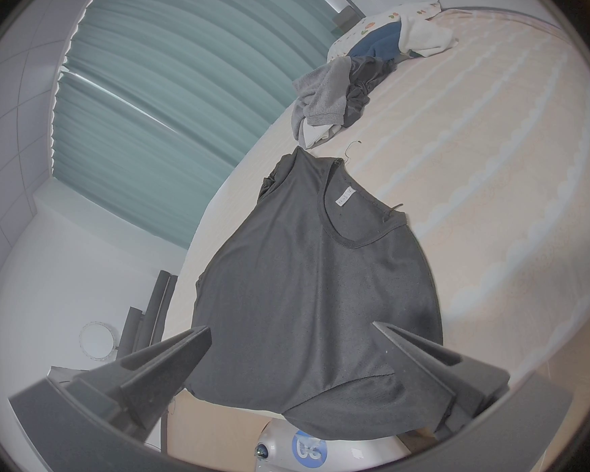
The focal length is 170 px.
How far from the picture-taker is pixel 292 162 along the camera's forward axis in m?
0.416

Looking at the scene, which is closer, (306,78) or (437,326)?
(437,326)

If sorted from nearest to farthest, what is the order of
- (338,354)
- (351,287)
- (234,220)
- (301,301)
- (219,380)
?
(338,354)
(351,287)
(301,301)
(219,380)
(234,220)

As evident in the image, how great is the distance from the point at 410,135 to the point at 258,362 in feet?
1.299

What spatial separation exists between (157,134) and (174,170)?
1.365 feet

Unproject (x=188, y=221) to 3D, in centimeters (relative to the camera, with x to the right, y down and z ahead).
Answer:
(-144.3, -20.3, 212.4)

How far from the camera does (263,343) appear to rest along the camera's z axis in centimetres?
23.0

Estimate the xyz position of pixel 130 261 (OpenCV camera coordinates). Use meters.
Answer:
(-2.208, 0.335, 1.765)

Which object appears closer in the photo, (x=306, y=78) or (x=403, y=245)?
(x=403, y=245)

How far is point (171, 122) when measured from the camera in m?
1.236

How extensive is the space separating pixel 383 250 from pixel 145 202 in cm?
256.6

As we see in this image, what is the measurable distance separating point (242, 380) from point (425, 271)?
0.295 m

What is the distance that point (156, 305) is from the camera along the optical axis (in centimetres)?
174.6

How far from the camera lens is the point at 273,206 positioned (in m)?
0.399

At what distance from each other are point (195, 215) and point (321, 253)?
2300 millimetres

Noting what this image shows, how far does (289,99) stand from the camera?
1.288m

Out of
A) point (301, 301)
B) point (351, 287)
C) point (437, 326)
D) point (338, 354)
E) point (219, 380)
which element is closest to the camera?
point (437, 326)

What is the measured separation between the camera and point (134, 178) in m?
1.500

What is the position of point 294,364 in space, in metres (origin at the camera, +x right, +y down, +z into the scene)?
(0.001, 0.149, 0.175)

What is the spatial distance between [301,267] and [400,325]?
0.151 m

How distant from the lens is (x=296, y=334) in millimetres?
197

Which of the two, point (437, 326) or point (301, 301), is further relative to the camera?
point (301, 301)

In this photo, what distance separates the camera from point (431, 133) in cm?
18.1
